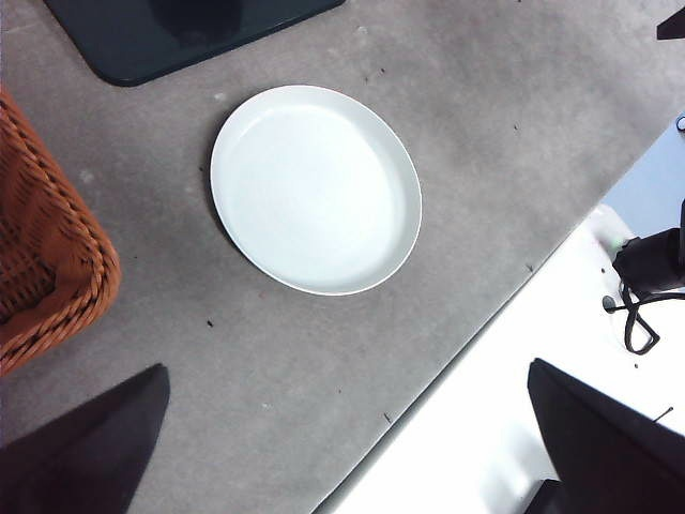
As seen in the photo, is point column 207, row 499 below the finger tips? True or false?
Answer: True.
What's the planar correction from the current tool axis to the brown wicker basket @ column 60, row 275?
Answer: Left by 19cm, then down by 5cm.
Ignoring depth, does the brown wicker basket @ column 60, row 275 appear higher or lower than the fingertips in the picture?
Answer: Higher.
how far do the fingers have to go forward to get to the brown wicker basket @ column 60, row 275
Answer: 18cm.
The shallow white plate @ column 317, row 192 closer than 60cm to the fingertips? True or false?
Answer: True.
